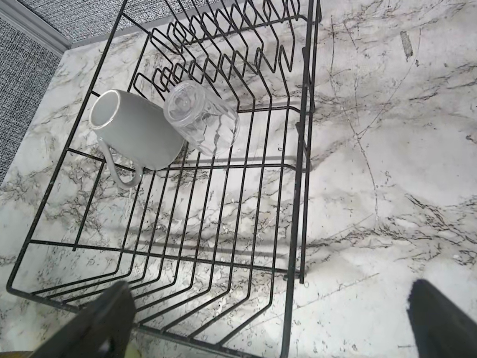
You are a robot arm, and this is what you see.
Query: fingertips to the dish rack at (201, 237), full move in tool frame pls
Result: 95 mm left; 188 mm down; 219 mm forward
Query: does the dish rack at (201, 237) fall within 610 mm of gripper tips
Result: yes
